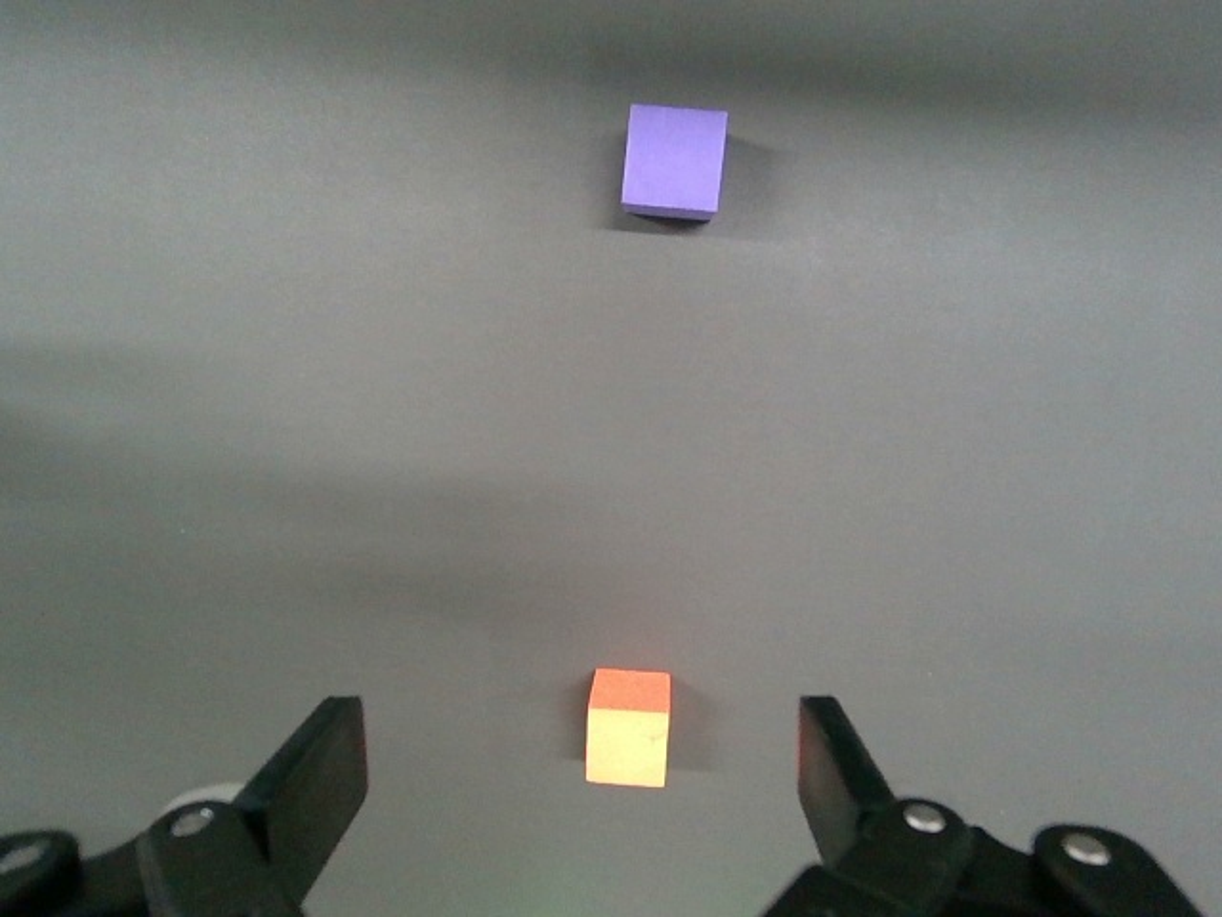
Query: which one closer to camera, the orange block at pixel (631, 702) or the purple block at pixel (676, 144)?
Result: The purple block is the nearer one.
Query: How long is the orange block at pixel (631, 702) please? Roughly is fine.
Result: Looks like 8 cm.
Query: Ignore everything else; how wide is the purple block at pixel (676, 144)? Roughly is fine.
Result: My estimate is 6 cm.
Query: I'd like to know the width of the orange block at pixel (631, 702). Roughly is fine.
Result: I'd put it at 6 cm.
